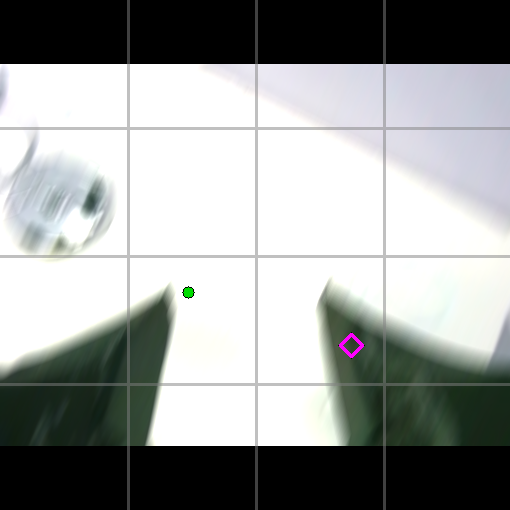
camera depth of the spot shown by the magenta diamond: 10 cm
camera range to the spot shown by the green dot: 45 cm
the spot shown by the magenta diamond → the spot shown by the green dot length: 37 cm
